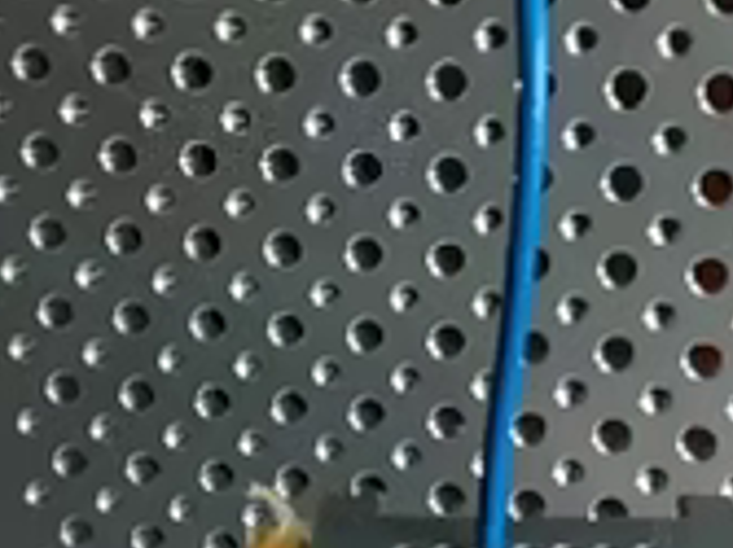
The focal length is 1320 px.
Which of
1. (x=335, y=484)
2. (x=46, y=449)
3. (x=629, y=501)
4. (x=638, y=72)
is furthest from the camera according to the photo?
(x=46, y=449)

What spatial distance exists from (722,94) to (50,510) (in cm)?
20.2

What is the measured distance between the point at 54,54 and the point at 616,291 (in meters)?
0.142

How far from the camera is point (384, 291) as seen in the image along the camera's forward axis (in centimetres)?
31.3

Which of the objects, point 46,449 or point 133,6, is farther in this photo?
point 46,449

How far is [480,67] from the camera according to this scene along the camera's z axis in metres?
0.295

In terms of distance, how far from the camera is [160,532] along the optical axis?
1.155 feet

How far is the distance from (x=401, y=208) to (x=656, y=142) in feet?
0.201

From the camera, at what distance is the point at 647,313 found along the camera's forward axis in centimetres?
29.6

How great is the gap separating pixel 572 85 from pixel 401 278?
60 mm

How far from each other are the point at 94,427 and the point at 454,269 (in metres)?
0.105

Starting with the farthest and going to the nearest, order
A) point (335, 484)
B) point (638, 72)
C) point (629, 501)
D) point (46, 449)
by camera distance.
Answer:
point (46, 449)
point (335, 484)
point (629, 501)
point (638, 72)

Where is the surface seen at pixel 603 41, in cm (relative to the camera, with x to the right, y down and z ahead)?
(5.1, -5.0, 28.6)

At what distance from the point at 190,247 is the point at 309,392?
0.147 feet

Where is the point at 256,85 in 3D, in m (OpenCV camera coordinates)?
(-0.025, -0.043, 0.311)

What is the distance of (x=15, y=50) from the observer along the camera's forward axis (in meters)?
0.327

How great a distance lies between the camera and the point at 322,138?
0.309 metres

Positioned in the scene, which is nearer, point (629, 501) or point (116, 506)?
point (629, 501)

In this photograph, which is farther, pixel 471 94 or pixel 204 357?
pixel 204 357

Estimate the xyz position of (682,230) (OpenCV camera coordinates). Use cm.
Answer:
(7.0, -1.0, 28.9)

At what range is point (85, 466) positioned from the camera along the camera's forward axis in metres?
0.352

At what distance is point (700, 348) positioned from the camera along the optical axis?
29.8 centimetres

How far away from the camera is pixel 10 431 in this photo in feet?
1.158
